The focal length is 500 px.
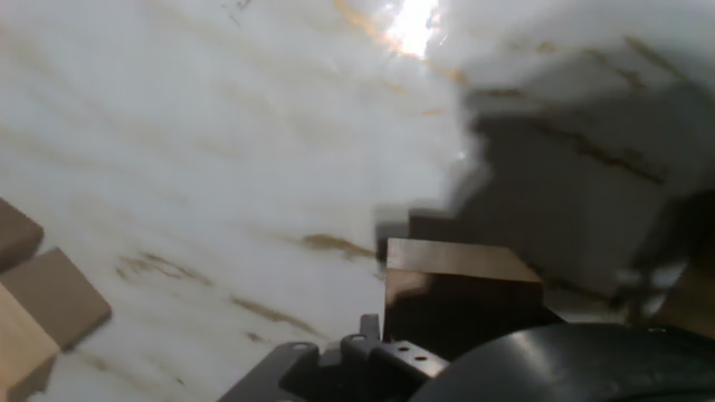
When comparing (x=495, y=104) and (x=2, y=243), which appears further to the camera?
(x=2, y=243)

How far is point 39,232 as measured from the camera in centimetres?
37.1

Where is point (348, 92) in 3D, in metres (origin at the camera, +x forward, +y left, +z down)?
(0.319, 0.011, -0.070)

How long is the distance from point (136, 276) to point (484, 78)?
282mm

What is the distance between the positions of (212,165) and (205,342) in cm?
13.8

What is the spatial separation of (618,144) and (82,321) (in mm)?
374

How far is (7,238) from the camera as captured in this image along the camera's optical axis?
1.137ft

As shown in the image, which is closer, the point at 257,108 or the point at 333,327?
the point at 257,108

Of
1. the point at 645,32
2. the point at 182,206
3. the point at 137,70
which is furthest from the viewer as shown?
the point at 182,206

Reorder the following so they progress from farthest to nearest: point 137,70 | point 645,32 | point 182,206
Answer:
point 182,206 → point 137,70 → point 645,32

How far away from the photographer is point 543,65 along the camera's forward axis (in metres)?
0.300

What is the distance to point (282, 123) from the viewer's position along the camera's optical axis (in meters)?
0.330

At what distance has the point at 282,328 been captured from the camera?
14.64 inches

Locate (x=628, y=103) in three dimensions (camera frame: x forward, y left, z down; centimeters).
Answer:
(30.0, -15.6, -5.9)

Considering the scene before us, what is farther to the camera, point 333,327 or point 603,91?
point 333,327

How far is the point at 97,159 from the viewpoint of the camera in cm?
35.3

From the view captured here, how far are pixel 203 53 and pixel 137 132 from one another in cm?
7.3

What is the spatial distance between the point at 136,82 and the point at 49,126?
75 mm

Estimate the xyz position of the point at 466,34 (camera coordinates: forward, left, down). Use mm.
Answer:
(301, -60, -100)

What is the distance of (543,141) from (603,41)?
6.4cm

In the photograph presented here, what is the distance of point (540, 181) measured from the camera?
12.55 inches

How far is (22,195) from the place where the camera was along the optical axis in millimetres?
369

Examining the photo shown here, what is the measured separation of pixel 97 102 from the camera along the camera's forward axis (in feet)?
1.122
